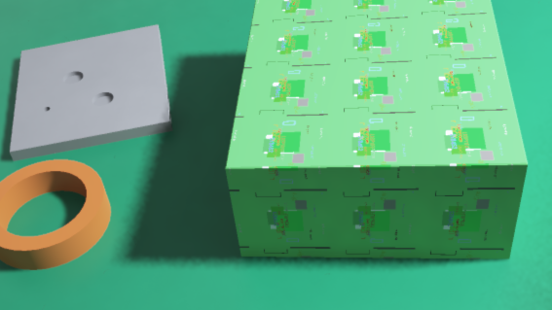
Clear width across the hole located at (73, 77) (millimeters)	21
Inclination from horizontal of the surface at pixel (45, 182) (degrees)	90
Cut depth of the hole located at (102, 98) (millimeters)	5
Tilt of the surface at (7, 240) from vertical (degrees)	90
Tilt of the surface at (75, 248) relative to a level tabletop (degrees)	90
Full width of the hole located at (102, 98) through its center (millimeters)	21
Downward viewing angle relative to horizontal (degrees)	42
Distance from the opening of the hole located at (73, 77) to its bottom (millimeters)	5
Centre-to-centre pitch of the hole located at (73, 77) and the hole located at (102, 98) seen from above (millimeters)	55
